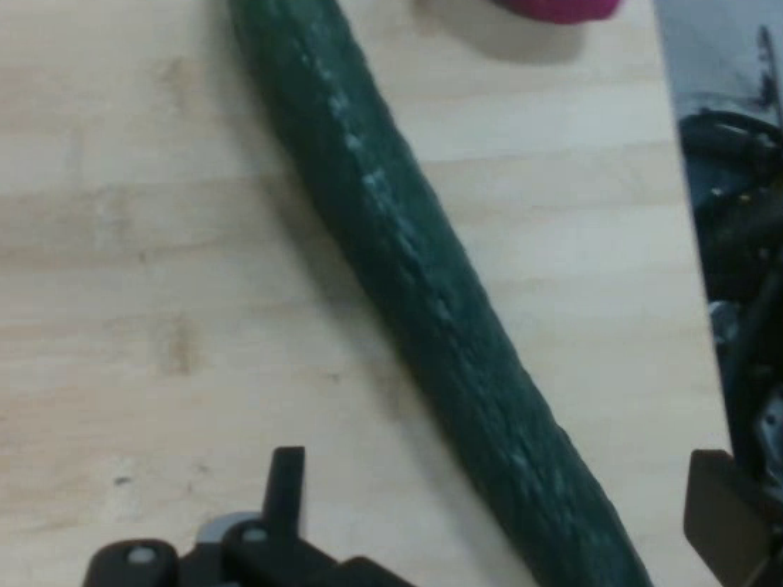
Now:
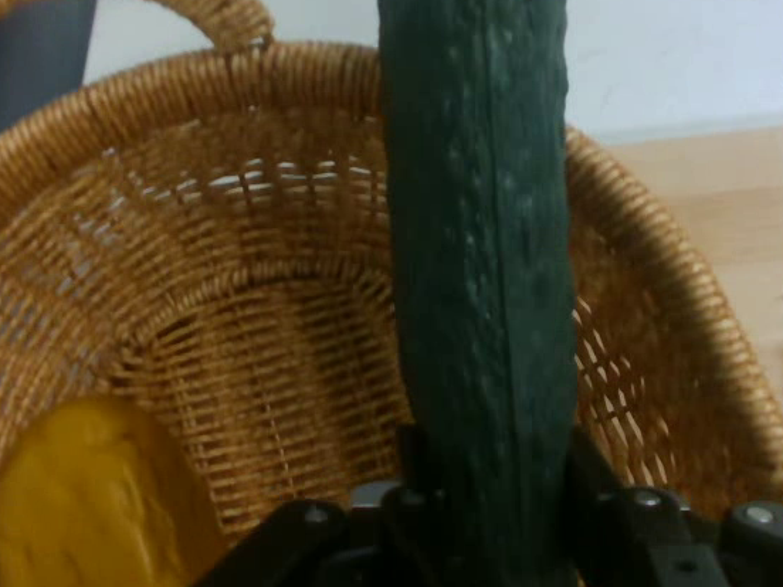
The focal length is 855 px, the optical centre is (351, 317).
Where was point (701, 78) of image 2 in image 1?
out of view
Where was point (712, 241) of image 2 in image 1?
out of view
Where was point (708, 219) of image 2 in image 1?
out of view
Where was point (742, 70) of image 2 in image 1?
out of view
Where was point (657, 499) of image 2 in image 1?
on the gripper
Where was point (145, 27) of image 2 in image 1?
out of view
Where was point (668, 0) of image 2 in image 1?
out of view
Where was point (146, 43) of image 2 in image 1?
out of view
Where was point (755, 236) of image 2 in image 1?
out of view
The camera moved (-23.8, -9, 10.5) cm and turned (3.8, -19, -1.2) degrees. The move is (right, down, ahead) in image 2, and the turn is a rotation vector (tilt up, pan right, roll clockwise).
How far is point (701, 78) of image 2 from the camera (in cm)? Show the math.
In image 1: out of view, so can't triangulate
Depth by eye ~ 27.5 cm
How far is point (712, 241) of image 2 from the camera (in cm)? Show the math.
In image 1: out of view, so can't triangulate
Depth by eye ~ 26.4 cm
